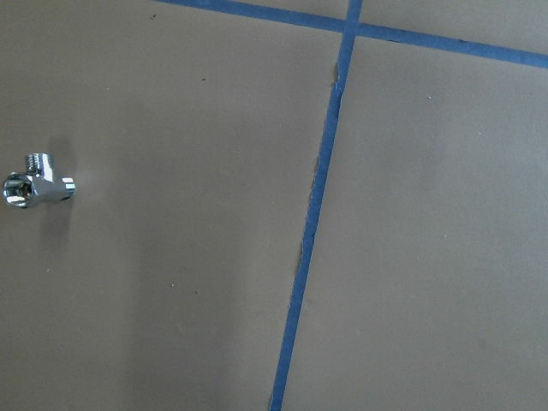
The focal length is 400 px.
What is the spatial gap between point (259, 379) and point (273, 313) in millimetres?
59

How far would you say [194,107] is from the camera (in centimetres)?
32.5

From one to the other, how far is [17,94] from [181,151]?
14.7cm

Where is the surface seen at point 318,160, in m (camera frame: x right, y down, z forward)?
(0.036, -0.036, 0.324)

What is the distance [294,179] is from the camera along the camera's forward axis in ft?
1.068

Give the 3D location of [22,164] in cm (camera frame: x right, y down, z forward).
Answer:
(-21.5, -3.4, 33.6)

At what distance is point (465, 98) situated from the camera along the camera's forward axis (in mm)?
314

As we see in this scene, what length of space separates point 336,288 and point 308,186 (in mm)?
88

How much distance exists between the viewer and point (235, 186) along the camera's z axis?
0.329 m

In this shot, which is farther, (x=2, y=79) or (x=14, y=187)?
(x=2, y=79)

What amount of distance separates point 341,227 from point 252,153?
95mm

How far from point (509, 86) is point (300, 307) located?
0.244 meters

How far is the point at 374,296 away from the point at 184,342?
0.167m

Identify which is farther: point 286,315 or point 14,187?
point 286,315

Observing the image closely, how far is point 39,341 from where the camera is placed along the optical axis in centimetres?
34.7

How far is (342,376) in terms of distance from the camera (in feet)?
1.103

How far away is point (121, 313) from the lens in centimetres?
34.2

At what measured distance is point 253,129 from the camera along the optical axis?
0.324 m

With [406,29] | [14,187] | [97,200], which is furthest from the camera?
[97,200]

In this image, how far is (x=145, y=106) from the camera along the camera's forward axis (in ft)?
1.073

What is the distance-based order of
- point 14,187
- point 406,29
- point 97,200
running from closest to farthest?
1. point 14,187
2. point 406,29
3. point 97,200

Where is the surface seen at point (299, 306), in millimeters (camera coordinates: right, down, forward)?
(20, 86, 334)

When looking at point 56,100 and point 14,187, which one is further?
point 56,100
